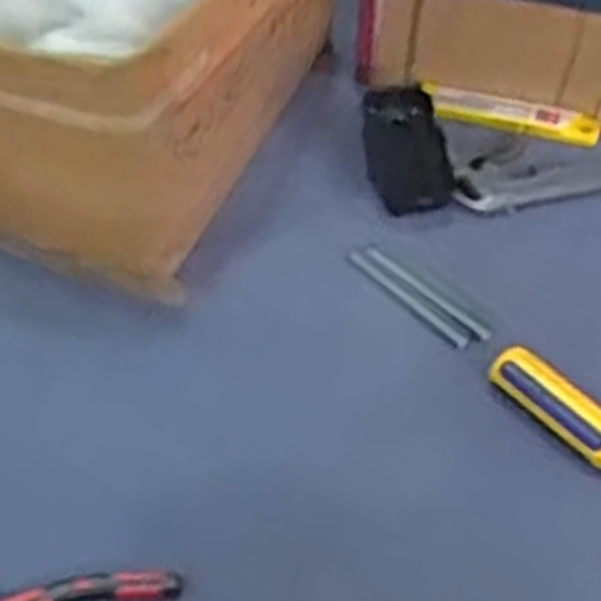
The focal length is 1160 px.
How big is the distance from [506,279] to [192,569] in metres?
0.284

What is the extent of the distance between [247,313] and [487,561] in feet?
0.716

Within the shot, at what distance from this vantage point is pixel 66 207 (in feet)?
2.340

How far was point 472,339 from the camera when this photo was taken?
73.7 centimetres

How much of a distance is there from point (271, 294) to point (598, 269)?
218 mm

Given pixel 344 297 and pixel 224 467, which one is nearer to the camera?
pixel 224 467

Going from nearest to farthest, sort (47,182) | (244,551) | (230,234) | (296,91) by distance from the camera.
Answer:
(244,551) → (47,182) → (230,234) → (296,91)

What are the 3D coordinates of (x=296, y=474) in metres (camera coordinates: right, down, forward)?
(-0.002, 0.102, 0.677)

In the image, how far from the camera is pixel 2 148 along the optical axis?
0.701m

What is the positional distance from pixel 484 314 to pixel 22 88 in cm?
31.9

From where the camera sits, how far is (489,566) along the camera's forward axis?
2.103 feet

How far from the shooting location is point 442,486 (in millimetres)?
674

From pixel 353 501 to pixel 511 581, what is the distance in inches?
3.90

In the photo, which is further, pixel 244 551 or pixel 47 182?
pixel 47 182

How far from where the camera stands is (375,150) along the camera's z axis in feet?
2.738

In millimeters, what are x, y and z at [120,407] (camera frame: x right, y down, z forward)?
(-107, 63, 686)

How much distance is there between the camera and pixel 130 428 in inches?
26.74

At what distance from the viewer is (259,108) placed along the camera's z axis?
81.6 cm

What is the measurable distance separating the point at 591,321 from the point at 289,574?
10.39 inches

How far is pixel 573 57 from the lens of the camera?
0.813m

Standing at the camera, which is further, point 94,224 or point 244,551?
point 94,224

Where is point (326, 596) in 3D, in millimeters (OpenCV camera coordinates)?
(14, 161, 629)

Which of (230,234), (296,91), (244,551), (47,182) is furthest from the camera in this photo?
(296,91)
